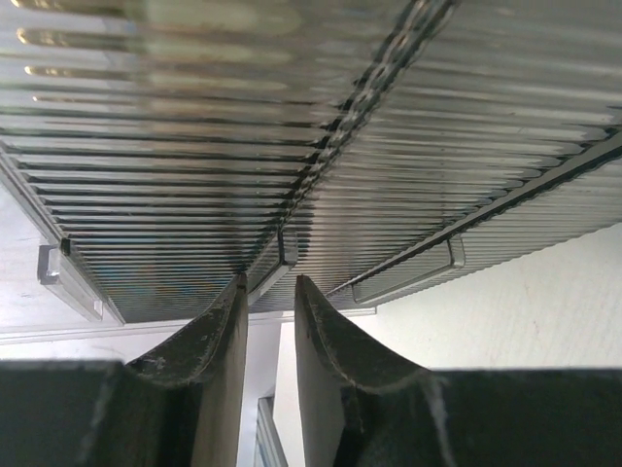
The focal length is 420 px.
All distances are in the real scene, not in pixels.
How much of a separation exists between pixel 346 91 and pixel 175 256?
0.272 ft

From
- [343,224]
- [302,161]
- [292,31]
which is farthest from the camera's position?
[343,224]

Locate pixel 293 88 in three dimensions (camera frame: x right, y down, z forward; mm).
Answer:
(-3, -24, 70)

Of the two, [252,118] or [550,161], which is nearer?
[252,118]

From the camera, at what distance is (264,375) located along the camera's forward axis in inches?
23.69

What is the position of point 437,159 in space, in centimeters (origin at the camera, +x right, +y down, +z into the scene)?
(2.8, -1.7, 9.7)

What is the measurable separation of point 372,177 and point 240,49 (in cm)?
5.0

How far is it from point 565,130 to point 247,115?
66 millimetres

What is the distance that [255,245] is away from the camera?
13.2 cm

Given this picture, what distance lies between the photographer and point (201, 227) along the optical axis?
0.372ft

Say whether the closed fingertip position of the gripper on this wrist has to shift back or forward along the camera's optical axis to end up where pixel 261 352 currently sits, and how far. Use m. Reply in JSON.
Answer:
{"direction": "forward", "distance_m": 0.433}

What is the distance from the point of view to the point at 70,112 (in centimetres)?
6.8

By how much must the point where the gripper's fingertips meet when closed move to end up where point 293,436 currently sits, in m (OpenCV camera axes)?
(-0.006, 0.209, 0.317)

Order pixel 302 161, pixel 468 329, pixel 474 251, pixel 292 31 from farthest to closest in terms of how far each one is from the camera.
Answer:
pixel 468 329, pixel 474 251, pixel 302 161, pixel 292 31

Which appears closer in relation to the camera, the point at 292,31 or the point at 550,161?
the point at 292,31

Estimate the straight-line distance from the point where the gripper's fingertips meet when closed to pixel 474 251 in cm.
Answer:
7.5

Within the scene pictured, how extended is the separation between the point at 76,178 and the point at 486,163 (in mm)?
92

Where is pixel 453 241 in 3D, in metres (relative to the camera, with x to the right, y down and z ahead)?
(0.048, 0.003, 0.147)

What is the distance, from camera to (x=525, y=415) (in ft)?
0.105

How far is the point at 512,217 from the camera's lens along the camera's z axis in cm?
13.0

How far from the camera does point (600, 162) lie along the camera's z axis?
0.336ft

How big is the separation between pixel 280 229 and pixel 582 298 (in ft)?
0.335

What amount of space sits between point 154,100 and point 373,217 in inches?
2.92

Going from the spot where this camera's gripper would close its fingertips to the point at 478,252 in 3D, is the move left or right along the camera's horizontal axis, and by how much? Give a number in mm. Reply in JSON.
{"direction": "right", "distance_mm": 76}

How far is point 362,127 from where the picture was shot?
0.271 ft

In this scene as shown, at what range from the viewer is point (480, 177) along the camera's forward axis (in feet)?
0.352

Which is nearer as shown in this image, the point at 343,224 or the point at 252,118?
the point at 252,118
